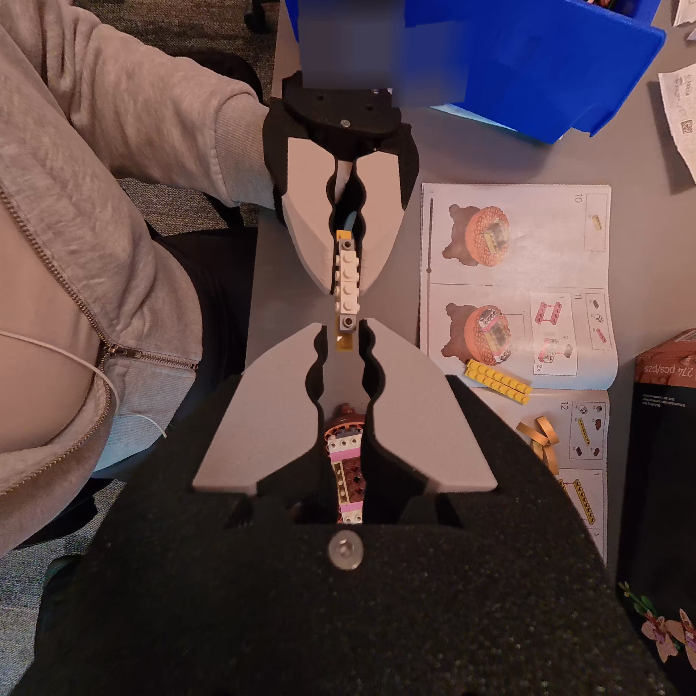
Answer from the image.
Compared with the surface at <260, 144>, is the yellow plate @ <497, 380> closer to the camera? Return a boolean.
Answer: false
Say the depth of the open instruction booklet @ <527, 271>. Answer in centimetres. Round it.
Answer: Close to 28 cm.
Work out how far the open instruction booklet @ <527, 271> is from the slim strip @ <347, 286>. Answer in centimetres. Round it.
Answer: My estimate is 22 cm.
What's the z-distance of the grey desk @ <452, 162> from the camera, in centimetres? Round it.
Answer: Depth: 28 cm.
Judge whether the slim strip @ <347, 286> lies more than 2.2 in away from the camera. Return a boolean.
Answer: true
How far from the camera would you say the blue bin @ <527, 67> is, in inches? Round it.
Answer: Close to 9 in.
